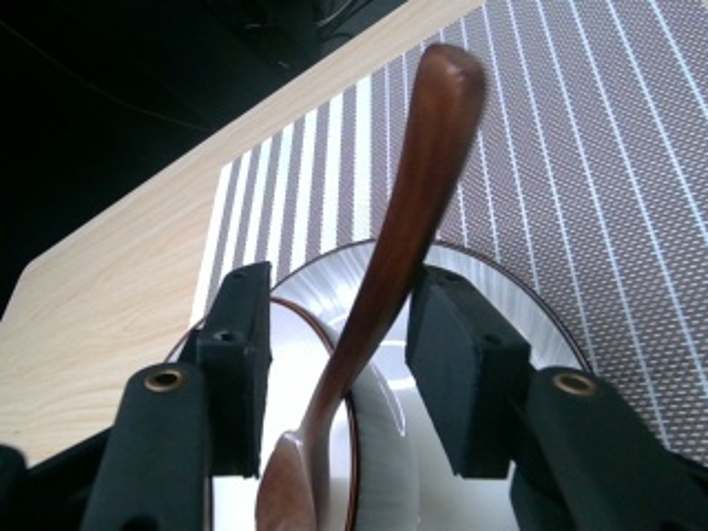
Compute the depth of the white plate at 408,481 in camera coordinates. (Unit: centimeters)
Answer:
13.5 cm
